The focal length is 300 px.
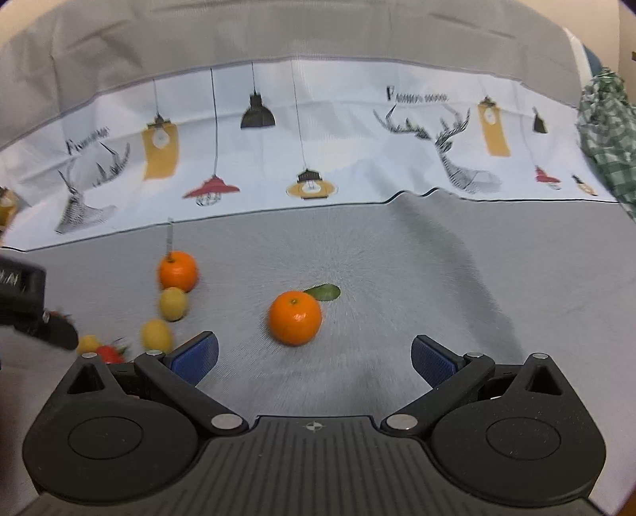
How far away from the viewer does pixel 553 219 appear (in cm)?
34.0

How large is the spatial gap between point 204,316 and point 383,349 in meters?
0.143

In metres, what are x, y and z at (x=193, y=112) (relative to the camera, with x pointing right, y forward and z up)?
(-0.200, 0.413, 0.253)

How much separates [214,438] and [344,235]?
266mm

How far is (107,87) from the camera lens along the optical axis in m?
0.340

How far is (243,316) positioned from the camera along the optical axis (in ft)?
0.755

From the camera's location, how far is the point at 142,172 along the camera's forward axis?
413mm

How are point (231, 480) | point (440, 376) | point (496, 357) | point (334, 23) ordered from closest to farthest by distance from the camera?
point (231, 480), point (440, 376), point (496, 357), point (334, 23)

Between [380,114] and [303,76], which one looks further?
[380,114]

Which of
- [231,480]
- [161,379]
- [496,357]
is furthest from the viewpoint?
[496,357]

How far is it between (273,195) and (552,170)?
572 millimetres

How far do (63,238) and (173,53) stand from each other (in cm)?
33.7

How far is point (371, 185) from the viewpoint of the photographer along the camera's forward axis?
1.240 ft

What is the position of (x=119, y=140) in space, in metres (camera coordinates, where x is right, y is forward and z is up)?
(-0.328, 0.387, 0.210)

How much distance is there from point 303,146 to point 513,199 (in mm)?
340

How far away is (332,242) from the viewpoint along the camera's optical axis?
11.67 inches

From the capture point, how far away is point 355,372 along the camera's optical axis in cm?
19.2

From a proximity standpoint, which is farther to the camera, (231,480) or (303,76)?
(303,76)

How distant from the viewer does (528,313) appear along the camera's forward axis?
218 mm

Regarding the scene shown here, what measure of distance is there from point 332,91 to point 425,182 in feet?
0.753

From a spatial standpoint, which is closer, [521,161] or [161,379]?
[161,379]

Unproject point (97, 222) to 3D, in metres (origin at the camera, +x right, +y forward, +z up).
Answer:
(-0.314, 0.342, 0.063)

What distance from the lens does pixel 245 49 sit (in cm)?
38.5
